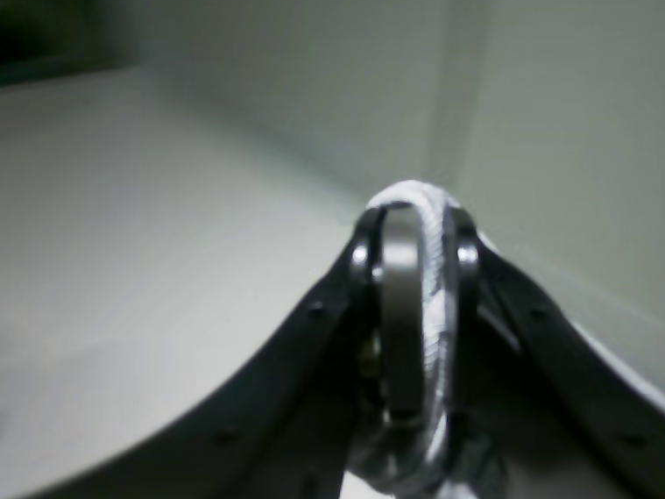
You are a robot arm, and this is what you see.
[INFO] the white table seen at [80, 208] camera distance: 721 mm
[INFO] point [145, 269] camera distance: 635 mm
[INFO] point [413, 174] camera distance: 635 mm
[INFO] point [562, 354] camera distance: 67 mm
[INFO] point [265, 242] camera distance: 687 mm
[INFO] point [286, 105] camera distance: 765 mm
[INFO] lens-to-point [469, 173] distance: 568 mm
